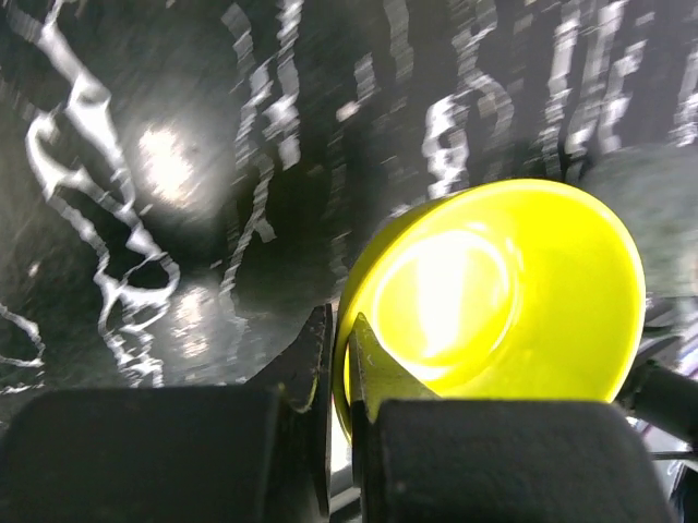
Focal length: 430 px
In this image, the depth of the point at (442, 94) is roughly 208 mm.
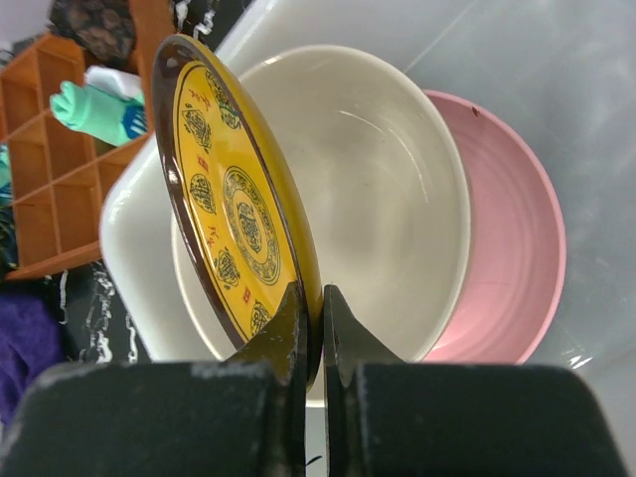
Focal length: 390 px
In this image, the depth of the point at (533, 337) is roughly 200 mm.
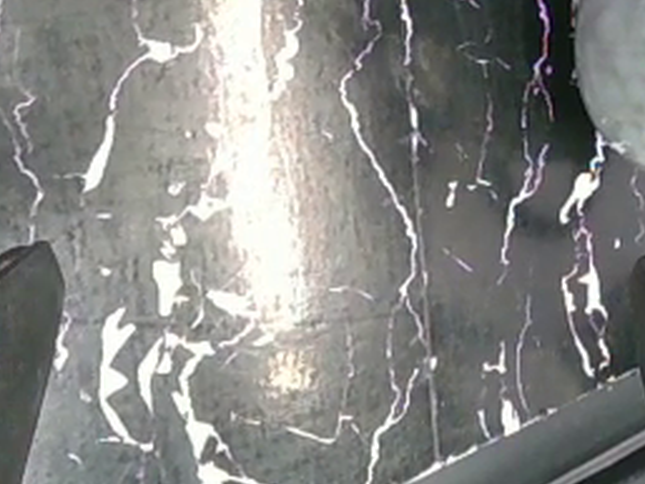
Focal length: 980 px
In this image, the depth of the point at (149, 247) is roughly 254 mm.
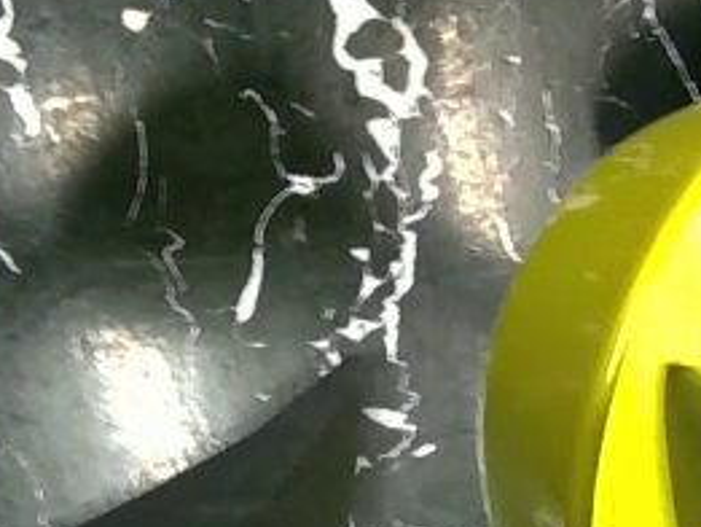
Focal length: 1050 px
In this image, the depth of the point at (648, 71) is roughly 322 mm.
